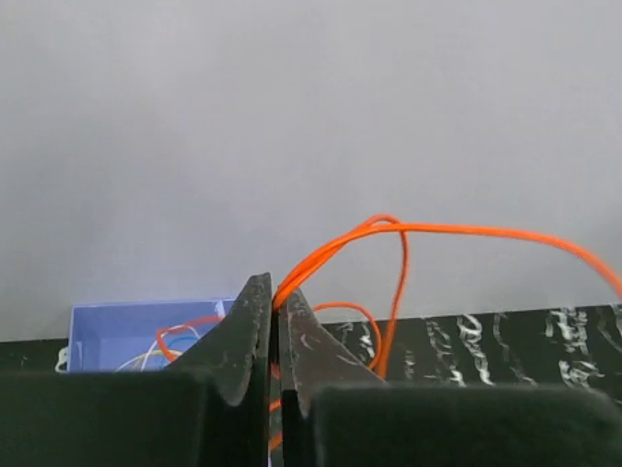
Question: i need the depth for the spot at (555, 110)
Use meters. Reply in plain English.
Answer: The distance between the lens and the spot at (555, 110) is 0.381m.

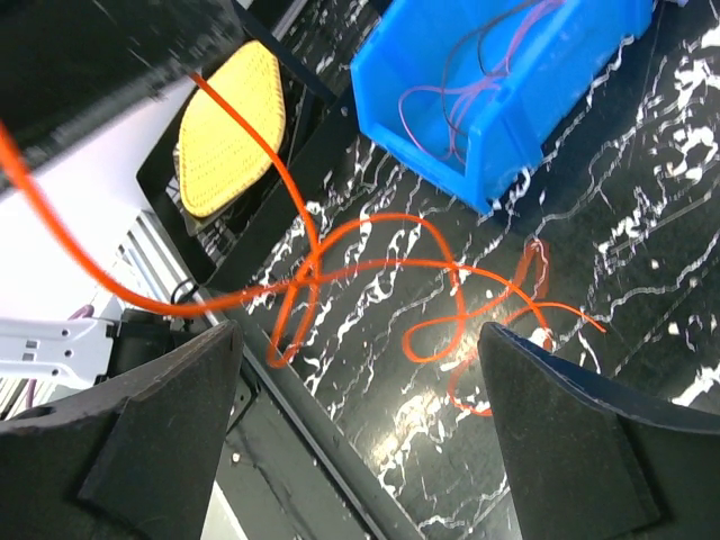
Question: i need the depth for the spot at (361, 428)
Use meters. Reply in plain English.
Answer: The distance between the lens and the spot at (361, 428) is 0.426m.

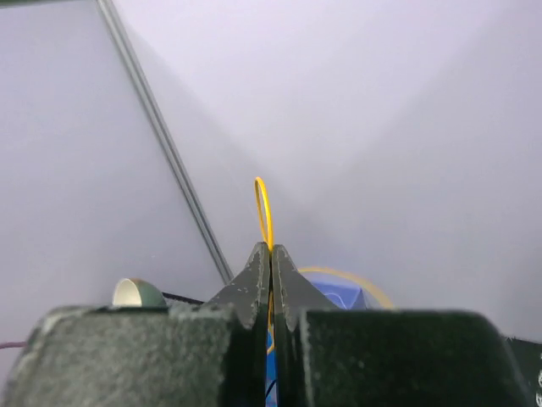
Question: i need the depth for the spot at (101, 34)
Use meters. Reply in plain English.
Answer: The distance between the lens and the spot at (101, 34) is 0.830m.

